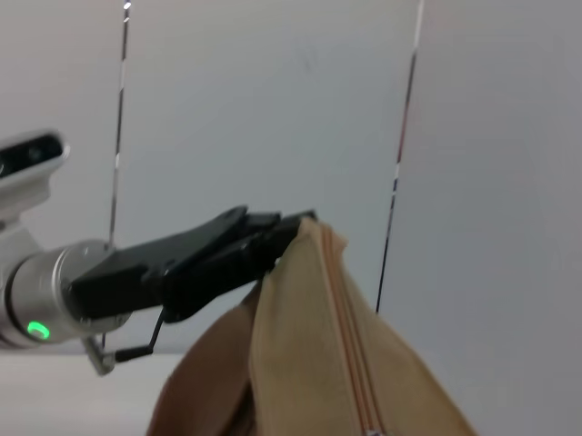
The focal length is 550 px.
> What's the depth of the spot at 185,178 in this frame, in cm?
74.2
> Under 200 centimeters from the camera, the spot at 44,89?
yes
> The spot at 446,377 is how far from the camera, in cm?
78.3
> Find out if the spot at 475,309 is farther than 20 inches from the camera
yes
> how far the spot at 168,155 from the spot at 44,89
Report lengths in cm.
16.5
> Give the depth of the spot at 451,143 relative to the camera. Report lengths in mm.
761
